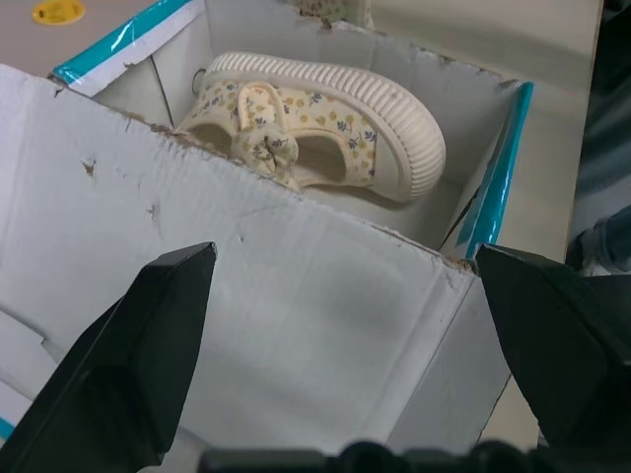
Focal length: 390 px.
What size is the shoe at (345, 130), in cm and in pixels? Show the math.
Real size ≈ 15.6 cm
Endpoints: (193, 110), (444, 144)
Size in the image = √((444 - 193)² + (144 - 110)²) = 253 px
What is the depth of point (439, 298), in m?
0.14
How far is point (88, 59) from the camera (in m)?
0.19
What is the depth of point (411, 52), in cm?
22.4
